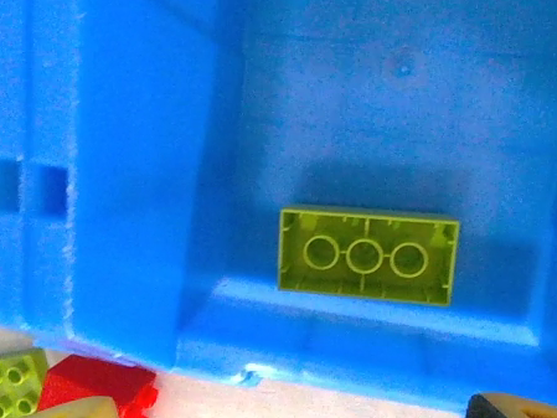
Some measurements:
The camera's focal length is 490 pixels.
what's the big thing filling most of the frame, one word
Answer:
Bin
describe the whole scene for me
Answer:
A blue bin fills most of the view, with one green toy brick lying upside down in it, its hollow underside facing the camera. Outside the bin at bottom left are a red brick and a lighter green studded brick on a pale surface. Parts of what look like gripper fingers poke in at the bottom corners.
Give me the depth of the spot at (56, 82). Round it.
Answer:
0.10 m
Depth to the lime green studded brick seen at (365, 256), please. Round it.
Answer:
0.18 m
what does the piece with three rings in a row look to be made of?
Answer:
Hard, molded plastic
